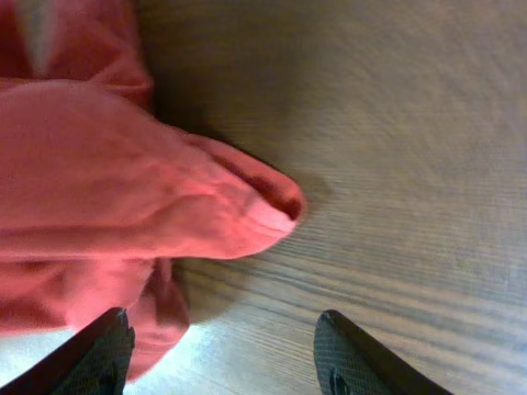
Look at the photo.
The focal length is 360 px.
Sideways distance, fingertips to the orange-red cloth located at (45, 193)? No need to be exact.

left: 7 cm

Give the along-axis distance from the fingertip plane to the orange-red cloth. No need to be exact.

6 cm

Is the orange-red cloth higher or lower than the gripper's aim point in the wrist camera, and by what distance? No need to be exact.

up: 1 cm

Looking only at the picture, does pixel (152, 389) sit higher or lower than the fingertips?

lower

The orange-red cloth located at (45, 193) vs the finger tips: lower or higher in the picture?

higher

